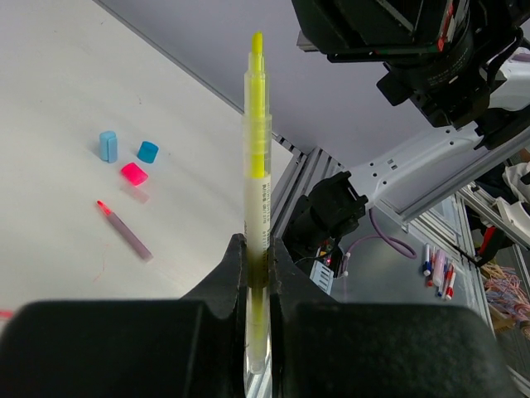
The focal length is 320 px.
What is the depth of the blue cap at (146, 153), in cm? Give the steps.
Physical size: about 3.3 cm
Opposite edges: (144, 162), (150, 143)
Apparent size = sqrt((150 - 144)^2 + (162 - 143)^2) = 20 px
Distance = focal length * physical size / apparent size = 320 * 3.3 / 20 = 52.8 cm
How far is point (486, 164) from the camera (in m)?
0.69
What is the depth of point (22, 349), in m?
0.03
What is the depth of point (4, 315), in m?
0.03
